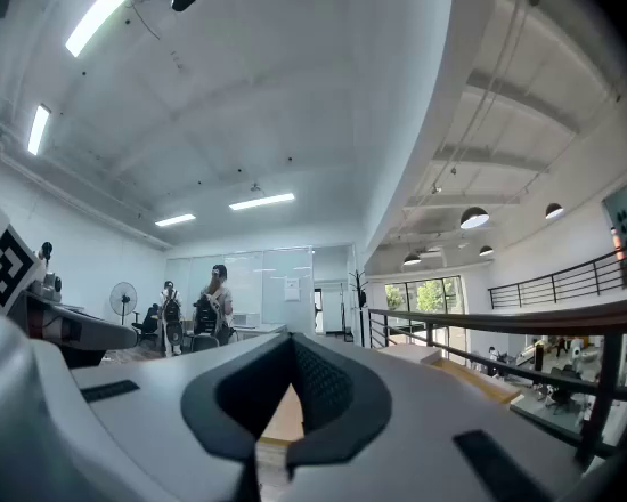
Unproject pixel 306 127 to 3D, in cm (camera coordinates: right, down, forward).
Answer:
(-8.3, -210.0, 258.3)

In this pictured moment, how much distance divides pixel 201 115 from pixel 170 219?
241.5 cm

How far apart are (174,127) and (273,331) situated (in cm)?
401.4

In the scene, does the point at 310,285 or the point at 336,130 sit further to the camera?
the point at 310,285

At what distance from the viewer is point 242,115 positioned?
2.229 m

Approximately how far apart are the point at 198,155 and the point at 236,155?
800 millimetres

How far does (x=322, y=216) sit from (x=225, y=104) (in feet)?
9.921

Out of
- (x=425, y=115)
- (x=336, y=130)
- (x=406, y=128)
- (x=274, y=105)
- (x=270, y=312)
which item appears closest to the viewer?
(x=425, y=115)

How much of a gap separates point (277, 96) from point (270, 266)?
130.92 inches

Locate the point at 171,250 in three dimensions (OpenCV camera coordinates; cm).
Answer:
(-461.1, -2.7, 457.2)

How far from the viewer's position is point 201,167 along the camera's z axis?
120.59 inches

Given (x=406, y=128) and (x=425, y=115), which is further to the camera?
(x=406, y=128)

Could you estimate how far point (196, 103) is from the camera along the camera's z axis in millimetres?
1827

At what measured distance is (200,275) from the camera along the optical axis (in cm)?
412.6

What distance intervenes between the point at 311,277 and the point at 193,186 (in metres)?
3.639

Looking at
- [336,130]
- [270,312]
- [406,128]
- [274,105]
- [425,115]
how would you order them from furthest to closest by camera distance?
[270,312]
[336,130]
[274,105]
[406,128]
[425,115]

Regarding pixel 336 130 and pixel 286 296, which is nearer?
pixel 336 130

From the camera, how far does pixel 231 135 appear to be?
2.532 metres

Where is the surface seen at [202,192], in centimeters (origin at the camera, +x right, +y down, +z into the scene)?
(-278.0, -151.1, 372.8)

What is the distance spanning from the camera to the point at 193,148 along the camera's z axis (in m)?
2.603

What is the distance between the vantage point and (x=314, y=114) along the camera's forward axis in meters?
2.379

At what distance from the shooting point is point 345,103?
2.215 metres

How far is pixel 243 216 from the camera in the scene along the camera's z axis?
450.9 centimetres
